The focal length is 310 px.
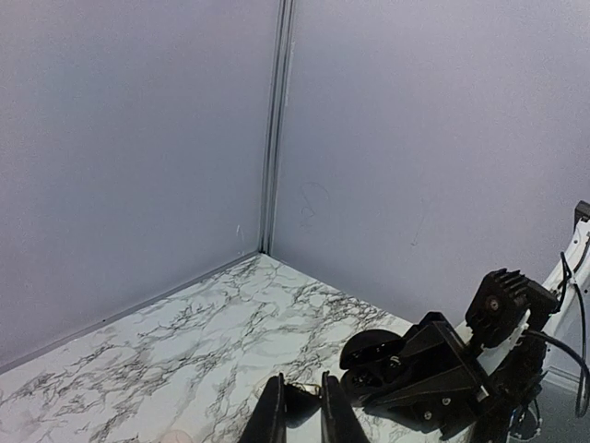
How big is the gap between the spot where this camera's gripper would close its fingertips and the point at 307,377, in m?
0.495

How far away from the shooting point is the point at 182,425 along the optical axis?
403 mm

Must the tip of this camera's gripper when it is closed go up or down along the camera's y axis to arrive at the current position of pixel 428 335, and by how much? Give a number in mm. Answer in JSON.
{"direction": "down", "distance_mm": 30}

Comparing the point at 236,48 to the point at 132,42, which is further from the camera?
the point at 236,48

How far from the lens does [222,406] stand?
0.454 meters

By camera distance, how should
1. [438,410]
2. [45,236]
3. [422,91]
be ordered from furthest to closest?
[422,91] → [45,236] → [438,410]

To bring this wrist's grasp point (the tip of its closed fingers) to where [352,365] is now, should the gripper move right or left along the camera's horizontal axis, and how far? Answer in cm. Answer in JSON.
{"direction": "right", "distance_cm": 3.1}

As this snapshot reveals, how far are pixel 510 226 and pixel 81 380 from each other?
91.2 centimetres

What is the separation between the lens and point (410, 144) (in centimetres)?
66.1

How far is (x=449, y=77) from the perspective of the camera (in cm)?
56.2

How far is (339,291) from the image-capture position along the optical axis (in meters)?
0.808

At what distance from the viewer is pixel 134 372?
18.93 inches

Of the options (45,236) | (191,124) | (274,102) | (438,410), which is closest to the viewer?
(438,410)

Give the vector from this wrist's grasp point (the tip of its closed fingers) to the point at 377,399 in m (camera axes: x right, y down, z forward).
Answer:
(0.048, 0.057, 0.083)

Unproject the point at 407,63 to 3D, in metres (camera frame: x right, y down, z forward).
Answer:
(0.241, -0.371, 0.607)

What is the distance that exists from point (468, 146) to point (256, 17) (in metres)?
0.610

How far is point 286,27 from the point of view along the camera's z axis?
0.741m

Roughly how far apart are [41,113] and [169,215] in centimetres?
37.1

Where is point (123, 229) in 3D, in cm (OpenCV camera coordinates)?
(-37.9, 0.3, 59.5)

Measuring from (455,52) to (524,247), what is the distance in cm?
44.5

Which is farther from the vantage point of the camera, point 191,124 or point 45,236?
point 191,124

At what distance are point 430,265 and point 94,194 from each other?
75.8 cm

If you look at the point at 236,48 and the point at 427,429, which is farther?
the point at 236,48

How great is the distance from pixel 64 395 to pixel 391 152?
2.783 ft

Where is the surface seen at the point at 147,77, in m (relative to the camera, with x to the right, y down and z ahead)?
(-0.308, -0.302, 0.527)

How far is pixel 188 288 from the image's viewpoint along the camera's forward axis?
744 millimetres

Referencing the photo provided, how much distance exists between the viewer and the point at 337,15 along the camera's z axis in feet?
2.178
